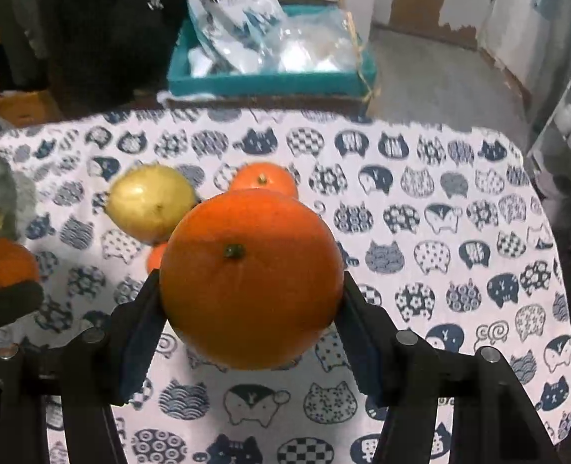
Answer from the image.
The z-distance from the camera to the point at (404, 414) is 5 cm.
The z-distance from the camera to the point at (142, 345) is 8 cm.
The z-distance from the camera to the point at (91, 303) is 24 cm.
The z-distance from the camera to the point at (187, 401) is 21 cm.
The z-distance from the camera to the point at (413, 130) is 34 cm.
